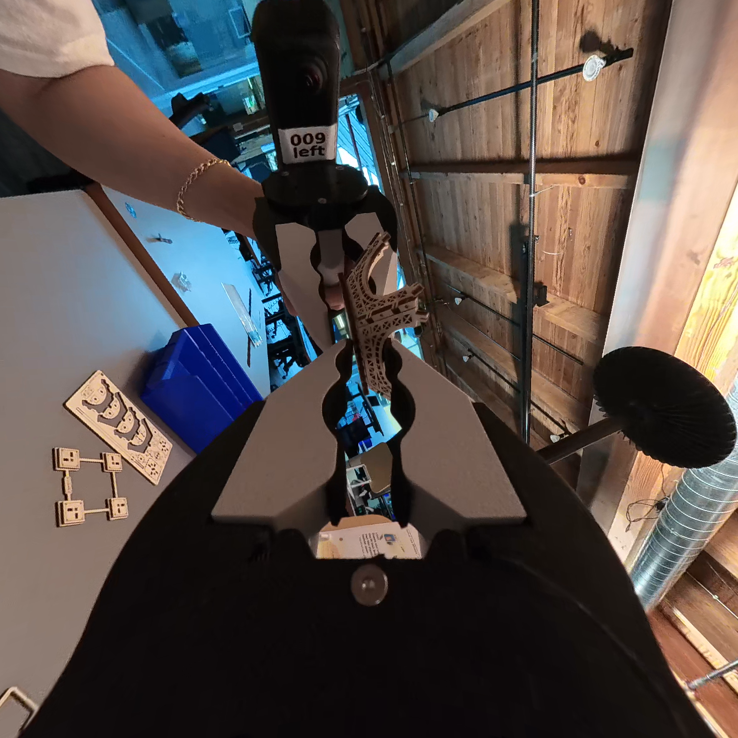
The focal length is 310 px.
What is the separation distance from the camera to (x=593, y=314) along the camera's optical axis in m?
2.892

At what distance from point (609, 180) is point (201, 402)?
2738 millimetres

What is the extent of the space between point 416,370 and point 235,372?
2.355 feet

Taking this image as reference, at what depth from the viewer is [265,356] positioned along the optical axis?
4.633 ft

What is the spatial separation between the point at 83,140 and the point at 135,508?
16.19 inches

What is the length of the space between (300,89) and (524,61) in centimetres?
361.3

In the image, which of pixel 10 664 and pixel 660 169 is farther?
pixel 660 169

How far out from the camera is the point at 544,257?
10.540 feet

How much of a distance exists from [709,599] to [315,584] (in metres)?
4.908

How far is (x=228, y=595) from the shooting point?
48 mm

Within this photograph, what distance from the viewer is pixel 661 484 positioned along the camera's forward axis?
2338 mm

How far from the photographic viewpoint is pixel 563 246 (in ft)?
9.651

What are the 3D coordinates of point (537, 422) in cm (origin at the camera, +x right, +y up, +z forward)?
(257.2, -81.8, 472.4)

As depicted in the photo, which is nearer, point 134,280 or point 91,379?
point 91,379

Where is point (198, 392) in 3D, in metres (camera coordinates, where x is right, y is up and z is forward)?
(-0.283, -0.039, 0.516)

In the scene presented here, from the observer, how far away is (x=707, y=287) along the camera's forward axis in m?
1.562

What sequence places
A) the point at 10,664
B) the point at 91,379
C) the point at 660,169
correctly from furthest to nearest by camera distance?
1. the point at 660,169
2. the point at 91,379
3. the point at 10,664

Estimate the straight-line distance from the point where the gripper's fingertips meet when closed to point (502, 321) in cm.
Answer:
476.2

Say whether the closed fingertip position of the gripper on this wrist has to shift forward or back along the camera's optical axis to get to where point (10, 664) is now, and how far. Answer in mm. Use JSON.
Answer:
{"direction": "forward", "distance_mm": 83}

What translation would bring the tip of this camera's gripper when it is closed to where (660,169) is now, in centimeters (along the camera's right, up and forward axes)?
(134.0, 90.3, 127.3)

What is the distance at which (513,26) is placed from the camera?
251.3 cm

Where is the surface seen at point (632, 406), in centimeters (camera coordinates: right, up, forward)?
(85.2, -12.0, 100.3)

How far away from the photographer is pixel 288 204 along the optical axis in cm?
20.5

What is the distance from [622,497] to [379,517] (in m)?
3.187

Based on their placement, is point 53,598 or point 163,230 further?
point 163,230

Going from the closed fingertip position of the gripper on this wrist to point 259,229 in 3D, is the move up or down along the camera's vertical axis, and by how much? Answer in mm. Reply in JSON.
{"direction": "up", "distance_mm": 75}

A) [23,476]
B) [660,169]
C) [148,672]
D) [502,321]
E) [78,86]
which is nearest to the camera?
[148,672]
